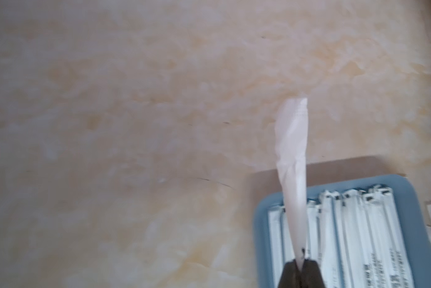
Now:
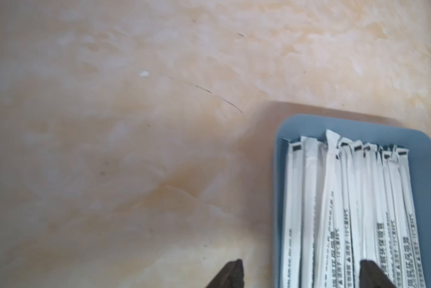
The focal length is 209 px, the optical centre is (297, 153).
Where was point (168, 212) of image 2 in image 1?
[191, 281]
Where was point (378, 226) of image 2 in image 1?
[365, 267]
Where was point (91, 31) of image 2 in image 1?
[125, 160]
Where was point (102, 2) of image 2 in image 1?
[128, 135]
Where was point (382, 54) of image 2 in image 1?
[360, 92]
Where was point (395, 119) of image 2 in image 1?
[379, 154]
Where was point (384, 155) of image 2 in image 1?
[366, 198]
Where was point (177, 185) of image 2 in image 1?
[194, 260]
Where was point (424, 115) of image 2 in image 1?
[412, 141]
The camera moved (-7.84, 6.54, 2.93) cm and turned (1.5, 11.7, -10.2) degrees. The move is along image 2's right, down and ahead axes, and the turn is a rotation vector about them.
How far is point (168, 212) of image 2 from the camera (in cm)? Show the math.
Same point in image 1: (191, 281)
Lens distortion: small, but non-square pixels can throw off triangulation
Depth ≈ 16.1 cm
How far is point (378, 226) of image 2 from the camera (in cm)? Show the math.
Same point in image 1: (365, 267)
Lens distortion: small, but non-square pixels can throw off triangulation
Depth ≈ 21.8 cm
